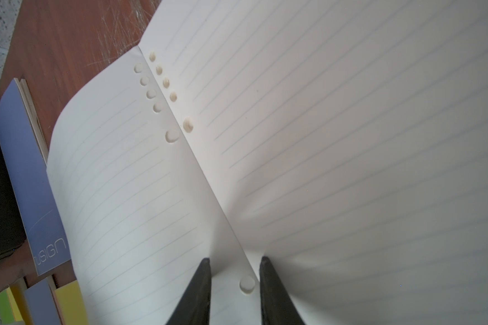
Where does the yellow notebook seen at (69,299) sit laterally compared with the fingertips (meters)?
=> From here, 0.209 m left.
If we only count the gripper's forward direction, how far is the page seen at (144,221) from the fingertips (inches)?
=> That'd be 1.0 in.
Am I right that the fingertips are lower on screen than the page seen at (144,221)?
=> Yes.
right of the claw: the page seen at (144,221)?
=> no
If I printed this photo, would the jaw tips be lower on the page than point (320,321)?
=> No.
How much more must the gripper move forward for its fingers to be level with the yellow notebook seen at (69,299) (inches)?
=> 2.8 in more.
